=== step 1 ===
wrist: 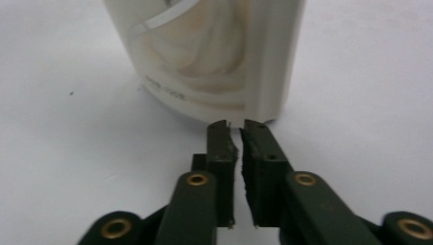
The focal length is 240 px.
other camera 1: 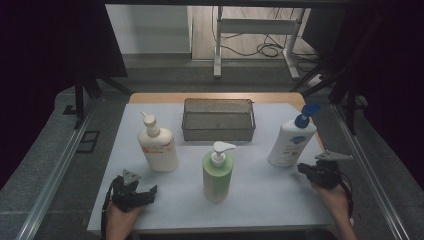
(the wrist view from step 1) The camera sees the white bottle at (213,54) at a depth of 0.097 m.
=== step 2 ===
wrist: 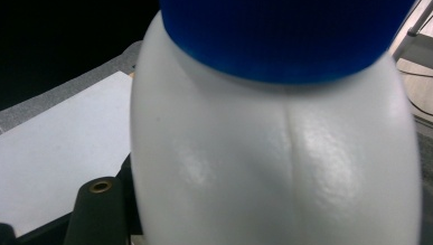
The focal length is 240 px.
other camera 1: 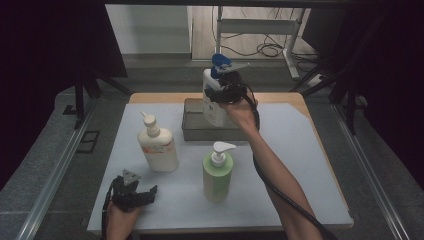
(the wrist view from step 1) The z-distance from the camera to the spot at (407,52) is 0.169 m.
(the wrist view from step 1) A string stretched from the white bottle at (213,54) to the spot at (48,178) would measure 0.120 m.
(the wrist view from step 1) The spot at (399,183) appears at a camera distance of 0.126 m.
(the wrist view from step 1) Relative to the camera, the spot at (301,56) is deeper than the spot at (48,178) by 0.035 m.
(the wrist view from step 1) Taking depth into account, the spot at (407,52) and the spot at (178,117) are 0.164 m apart.
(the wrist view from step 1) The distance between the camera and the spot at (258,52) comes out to 0.093 m.
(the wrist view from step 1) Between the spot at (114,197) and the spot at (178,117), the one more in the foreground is the spot at (114,197).
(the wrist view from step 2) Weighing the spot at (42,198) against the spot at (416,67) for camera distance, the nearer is the spot at (42,198).
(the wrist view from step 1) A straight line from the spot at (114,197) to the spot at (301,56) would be 0.151 m long.
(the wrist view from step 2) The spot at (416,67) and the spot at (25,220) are 2.188 m apart.
